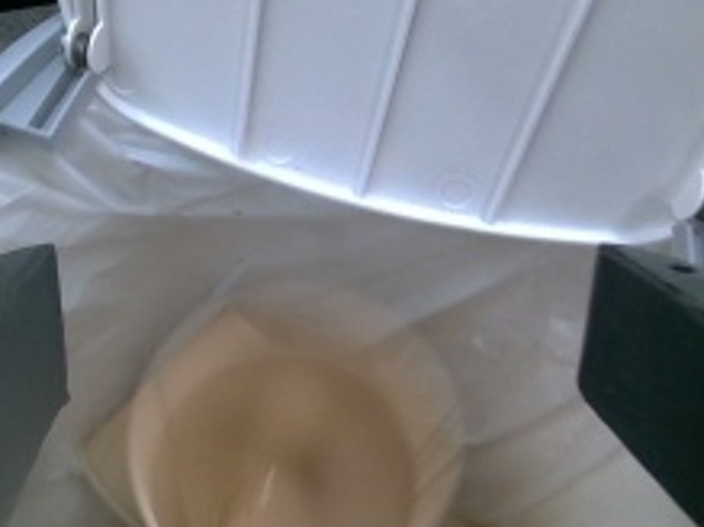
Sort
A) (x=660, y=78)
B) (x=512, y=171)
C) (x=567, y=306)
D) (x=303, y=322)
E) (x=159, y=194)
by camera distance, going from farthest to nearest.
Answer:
(x=303, y=322) > (x=567, y=306) > (x=159, y=194) > (x=512, y=171) > (x=660, y=78)

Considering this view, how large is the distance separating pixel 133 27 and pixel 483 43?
80 millimetres

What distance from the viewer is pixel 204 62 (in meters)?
0.16

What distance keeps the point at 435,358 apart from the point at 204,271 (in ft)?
0.31

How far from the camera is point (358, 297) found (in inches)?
10.30

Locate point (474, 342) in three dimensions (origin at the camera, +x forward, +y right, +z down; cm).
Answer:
(25.2, 4.2, 2.7)

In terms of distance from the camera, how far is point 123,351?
264 mm

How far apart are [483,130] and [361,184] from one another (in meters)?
0.03

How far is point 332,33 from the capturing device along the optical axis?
0.15 metres

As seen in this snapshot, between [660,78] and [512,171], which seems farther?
[512,171]

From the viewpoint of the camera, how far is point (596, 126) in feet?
0.52

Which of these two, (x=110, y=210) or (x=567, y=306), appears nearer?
(x=110, y=210)

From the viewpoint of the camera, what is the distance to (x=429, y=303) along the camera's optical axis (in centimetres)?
24.9

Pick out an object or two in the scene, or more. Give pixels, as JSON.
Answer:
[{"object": "paper cup", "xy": [290, 473]}]

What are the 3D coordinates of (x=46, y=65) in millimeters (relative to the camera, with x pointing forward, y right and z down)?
(157, -72, -47)

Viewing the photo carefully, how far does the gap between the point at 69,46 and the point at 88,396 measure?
5.88 inches

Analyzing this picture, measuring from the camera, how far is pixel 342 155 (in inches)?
6.86

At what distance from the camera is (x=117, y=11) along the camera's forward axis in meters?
0.16
